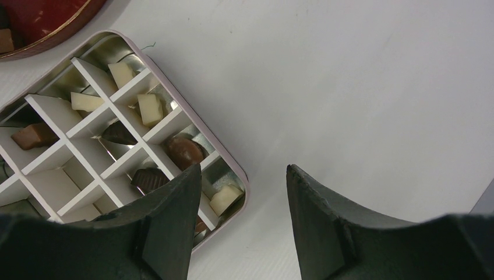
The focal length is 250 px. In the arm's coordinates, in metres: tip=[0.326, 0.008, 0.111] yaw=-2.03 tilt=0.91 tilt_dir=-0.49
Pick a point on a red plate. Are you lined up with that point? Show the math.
Red plate: at (46, 20)
Where the gripper would land if it went straight down: (240, 160)
Offset right in the picture ≈ -0.189 m
Offset up in the picture ≈ 0.138 m
Picture right, in the arm's axes = (cos(yaw), sin(yaw)) = (cos(-2.03), sin(-2.03)) = (-0.443, -0.896)
Picture up, in the arm's axes = (-sin(yaw), cos(yaw)) = (0.896, -0.443)
Move = offset right × picture right + offset up × picture up = -0.189 × (-0.443, -0.896) + 0.138 × (0.896, -0.443) = (0.207, 0.108) m
Target = tip + move = (0.326, 0.008) + (0.207, 0.108) = (0.533, 0.116) m
Distance to move = √(0.207² + 0.108²) = 0.233 m
Lined up (within 0.02 m)? 0.233 ≥ 0.02, so no
